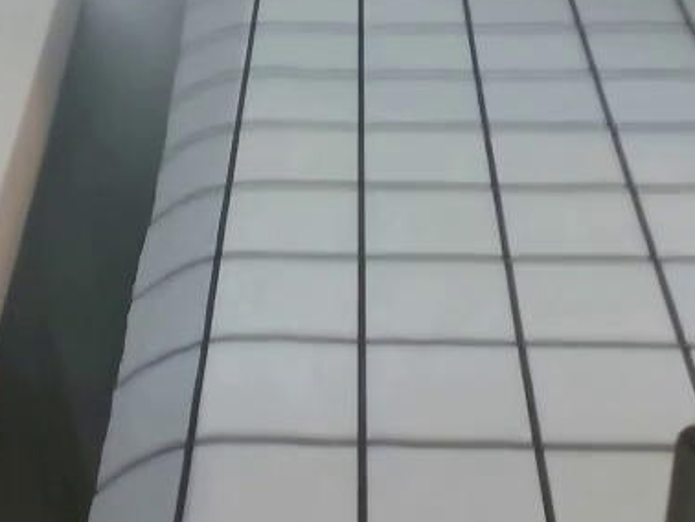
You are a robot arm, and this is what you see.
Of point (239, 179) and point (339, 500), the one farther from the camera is point (239, 179).
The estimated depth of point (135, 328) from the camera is 38 cm.
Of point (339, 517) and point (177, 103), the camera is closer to point (339, 517).
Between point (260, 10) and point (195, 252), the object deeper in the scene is point (260, 10).
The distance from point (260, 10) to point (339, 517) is 29 cm.
